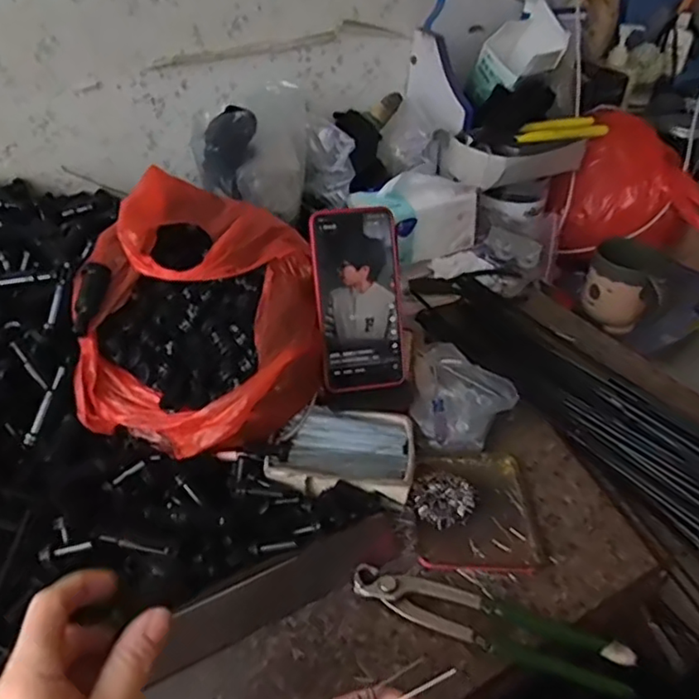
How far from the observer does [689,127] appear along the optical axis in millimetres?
1048

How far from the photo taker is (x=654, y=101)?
115.5cm

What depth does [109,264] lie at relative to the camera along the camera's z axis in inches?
21.81

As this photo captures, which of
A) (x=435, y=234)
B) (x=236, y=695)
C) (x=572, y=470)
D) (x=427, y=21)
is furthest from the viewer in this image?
(x=427, y=21)

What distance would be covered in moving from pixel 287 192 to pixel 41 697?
0.61 metres

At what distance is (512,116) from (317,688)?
798 millimetres

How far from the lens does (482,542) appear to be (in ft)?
1.74

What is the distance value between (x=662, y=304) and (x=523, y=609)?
49.1cm

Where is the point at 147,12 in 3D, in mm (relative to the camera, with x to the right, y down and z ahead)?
(-227, -379, 689)

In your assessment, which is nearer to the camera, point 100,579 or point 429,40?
point 100,579

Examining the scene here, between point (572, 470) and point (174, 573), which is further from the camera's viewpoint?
point (572, 470)

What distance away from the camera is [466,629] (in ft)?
1.52

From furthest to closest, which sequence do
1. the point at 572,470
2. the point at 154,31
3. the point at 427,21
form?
the point at 427,21 → the point at 154,31 → the point at 572,470

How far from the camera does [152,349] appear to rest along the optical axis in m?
0.54

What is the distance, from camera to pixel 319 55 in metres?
0.84

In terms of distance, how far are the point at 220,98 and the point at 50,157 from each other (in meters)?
0.22

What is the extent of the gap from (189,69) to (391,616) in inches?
25.61

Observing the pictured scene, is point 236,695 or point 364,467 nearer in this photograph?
point 236,695

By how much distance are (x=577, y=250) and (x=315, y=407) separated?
531 millimetres

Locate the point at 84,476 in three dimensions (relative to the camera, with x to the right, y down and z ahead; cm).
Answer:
(-20.6, 9.8, 47.6)

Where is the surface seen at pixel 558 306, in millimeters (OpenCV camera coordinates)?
(269, -55, 822)

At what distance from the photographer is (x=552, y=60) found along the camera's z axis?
92.4cm

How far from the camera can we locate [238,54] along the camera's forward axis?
0.78 metres
